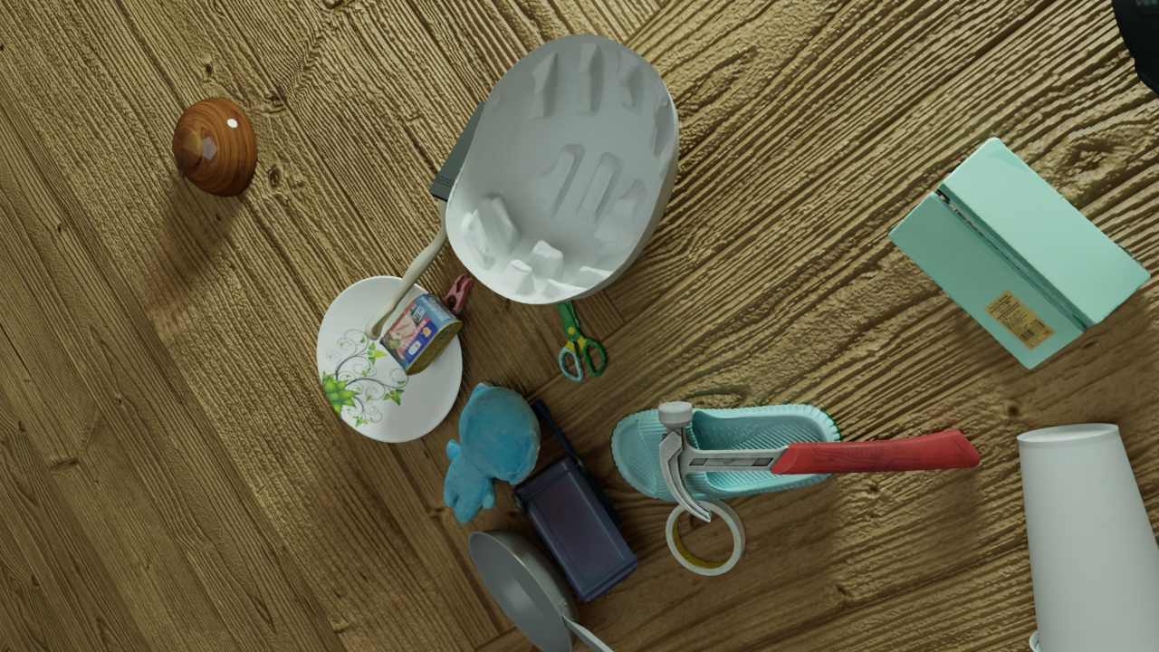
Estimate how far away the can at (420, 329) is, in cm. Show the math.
Opposite edges: (394, 359), (446, 306)
Physical size across the line of sight ≈ 9.7 cm
Apparent size = √((446 - 394)² + (359 - 306)²) = 74 px
Focal length ≈ 830 px
Depth = focal length × physical size / apparent size = 830 × 9.7 / 74 = 108.8 cm
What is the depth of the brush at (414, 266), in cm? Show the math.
Opposite edges: (446, 201), (367, 336)
Physical size across the line of sight ≈ 20.3 cm
Apparent size = √((446 - 367)² + (336 - 201)²) = 156 px
Depth = focal length × physical size / apparent size = 830 × 20.3 / 156 = 108.0 cm
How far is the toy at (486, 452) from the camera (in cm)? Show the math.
Opposite edges: (517, 393), (461, 523)
Physical size across the line of sight ≈ 18.1 cm
Apparent size = √((517 - 461)² + (523 - 393)²) = 142 px
Depth = focal length × physical size / apparent size = 830 × 18.1 / 142 = 105.8 cm
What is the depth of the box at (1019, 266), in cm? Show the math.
Opposite edges: (946, 177), (1100, 323)
Physical size across the line of sight ≈ 19.7 cm
Apparent size = √((1100 - 946)² + (323 - 177)²) = 212 px
Depth = focal length × physical size / apparent size = 830 × 19.7 / 212 = 77.1 cm
